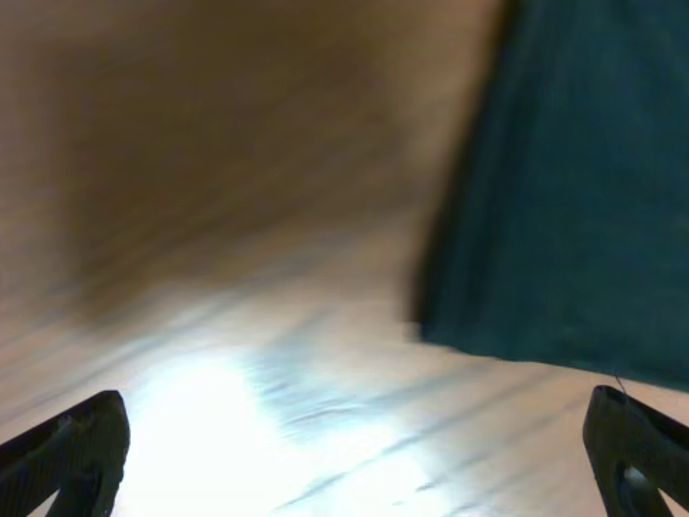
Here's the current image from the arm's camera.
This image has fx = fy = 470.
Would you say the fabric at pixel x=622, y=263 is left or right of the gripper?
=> Right.
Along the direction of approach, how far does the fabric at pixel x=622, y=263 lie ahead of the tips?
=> 0.084 m.
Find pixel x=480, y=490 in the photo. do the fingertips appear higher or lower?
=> Higher.
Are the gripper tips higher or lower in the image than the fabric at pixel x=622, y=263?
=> Lower.
